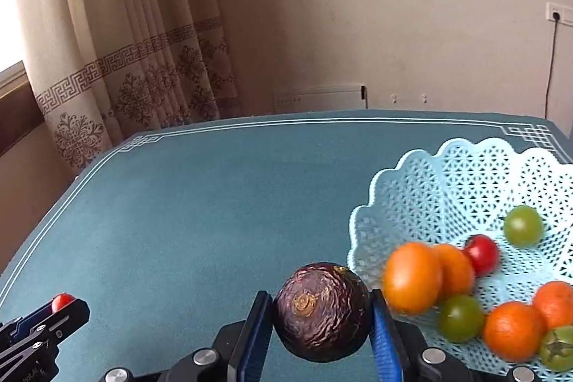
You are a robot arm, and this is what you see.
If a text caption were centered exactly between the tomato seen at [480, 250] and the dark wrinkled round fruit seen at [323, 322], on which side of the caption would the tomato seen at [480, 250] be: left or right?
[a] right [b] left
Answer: a
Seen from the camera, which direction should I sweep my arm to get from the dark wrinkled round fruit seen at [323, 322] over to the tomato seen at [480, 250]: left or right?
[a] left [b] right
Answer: b
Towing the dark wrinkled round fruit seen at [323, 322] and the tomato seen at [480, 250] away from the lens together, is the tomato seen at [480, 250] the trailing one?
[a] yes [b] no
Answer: b
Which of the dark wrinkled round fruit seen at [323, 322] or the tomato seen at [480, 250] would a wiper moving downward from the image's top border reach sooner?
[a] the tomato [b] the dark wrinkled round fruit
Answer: a
